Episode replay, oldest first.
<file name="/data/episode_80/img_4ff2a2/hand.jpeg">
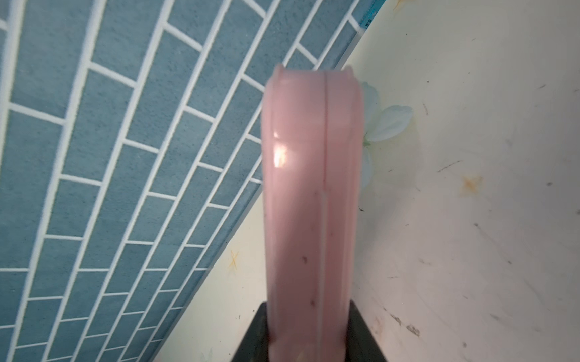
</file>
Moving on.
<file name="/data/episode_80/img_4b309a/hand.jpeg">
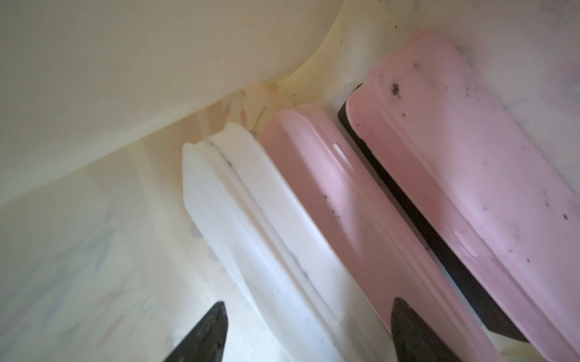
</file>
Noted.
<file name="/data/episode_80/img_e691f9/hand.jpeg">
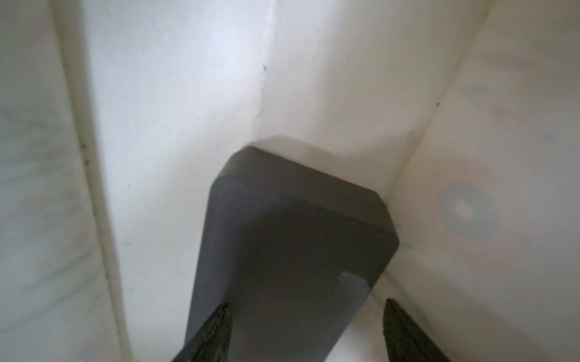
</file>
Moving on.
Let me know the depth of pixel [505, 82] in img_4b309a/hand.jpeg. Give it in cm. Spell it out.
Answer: Fourteen centimetres.
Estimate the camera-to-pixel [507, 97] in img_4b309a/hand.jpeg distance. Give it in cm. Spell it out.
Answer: Fourteen centimetres.
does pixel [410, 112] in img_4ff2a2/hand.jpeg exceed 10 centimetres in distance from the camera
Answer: Yes.
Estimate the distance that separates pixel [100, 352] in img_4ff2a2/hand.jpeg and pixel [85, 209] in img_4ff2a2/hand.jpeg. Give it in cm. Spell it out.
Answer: Thirty-six centimetres.
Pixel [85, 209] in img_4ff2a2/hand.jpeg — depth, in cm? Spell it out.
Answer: Thirty centimetres.
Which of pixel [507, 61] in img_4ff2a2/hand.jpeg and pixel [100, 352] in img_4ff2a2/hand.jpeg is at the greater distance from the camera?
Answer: Pixel [100, 352] in img_4ff2a2/hand.jpeg.
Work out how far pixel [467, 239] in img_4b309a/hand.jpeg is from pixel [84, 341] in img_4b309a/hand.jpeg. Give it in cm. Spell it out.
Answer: Twenty-five centimetres.
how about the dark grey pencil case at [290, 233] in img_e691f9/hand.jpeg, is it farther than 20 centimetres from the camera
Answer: No.
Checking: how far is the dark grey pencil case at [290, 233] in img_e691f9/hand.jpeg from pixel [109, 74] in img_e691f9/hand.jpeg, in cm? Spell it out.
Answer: Eight centimetres.
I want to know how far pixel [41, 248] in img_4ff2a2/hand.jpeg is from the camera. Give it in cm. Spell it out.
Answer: Thirty-one centimetres.
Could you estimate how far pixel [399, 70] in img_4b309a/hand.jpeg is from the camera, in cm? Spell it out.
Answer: Thirteen centimetres.
